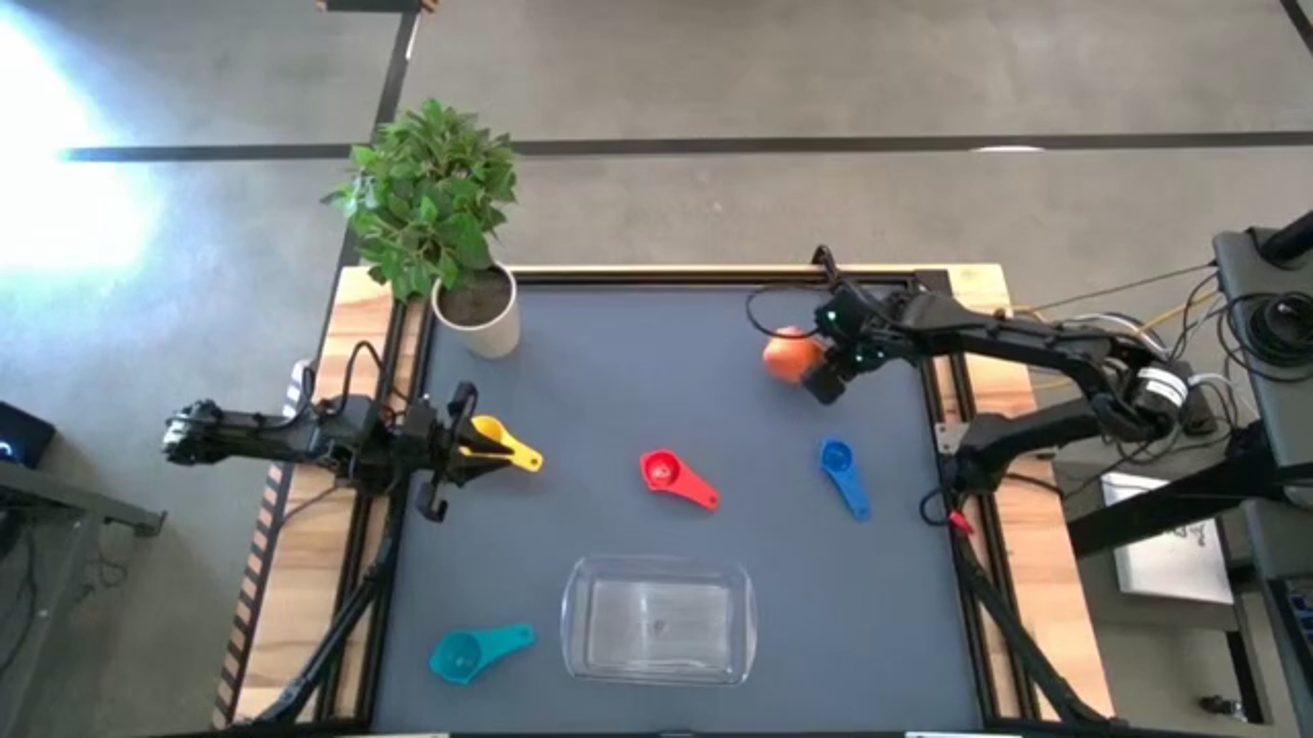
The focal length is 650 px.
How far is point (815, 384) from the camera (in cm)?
93.8
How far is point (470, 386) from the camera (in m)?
0.884
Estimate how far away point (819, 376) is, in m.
0.939
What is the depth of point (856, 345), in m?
0.908
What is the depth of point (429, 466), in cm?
84.3
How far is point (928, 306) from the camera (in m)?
0.792
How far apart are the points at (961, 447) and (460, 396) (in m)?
0.695
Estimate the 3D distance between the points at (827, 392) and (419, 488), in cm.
56.5
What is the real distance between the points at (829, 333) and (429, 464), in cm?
57.0
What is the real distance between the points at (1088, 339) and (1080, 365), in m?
0.034
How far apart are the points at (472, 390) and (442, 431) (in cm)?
7.3
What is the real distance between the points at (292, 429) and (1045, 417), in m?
0.974
